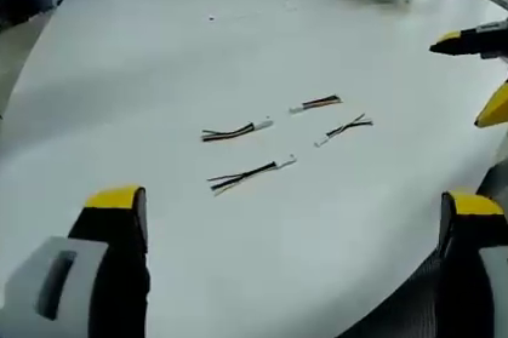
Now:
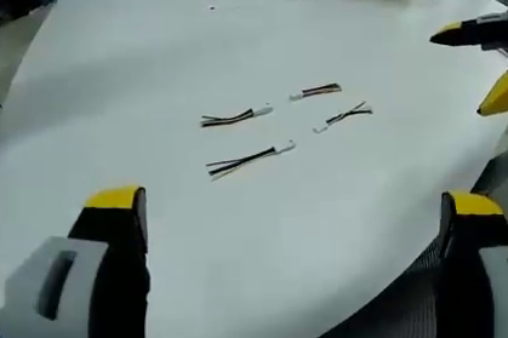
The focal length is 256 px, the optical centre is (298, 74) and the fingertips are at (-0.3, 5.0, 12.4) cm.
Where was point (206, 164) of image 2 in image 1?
[208, 179]
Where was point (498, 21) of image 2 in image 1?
[498, 30]
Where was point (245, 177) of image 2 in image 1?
[247, 191]
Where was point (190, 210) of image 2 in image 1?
[193, 223]
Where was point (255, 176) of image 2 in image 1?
[257, 190]
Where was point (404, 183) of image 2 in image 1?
[404, 195]
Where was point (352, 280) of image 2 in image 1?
[353, 284]
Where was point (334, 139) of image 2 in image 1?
[334, 153]
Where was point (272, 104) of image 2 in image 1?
[272, 117]
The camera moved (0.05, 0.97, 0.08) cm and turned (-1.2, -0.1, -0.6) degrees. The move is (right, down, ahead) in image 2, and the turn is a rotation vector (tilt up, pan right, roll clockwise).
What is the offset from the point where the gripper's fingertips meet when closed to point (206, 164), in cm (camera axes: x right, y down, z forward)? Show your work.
Match in image 1: (208, 179)
Lens distortion: too large to triangulate
Estimated depth ≈ 24.8 cm
Right of the camera ≈ -9.8 cm
Down from the camera ≈ 9.5 cm
From the fingertips = (right, down, depth) - fingertips = (-9.8, 9.5, 24.8) - (-0.3, 5.0, 12.4) = (-9.5, 4.5, 12.4) cm
If I closed now, would that point be between the fingertips? no
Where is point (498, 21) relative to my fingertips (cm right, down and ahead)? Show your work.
Match in image 1: (498, 30)
Lens distortion: too large to triangulate
Estimated depth ≈ 21.2 cm
Right of the camera ≈ 21.9 cm
Down from the camera ≈ -5.9 cm
From the fingertips = (right, down, depth) - fingertips = (21.9, -5.9, 21.2) - (-0.3, 5.0, 12.4) = (22.2, -10.9, 8.8) cm
If I closed now, would that point be between the fingertips? no
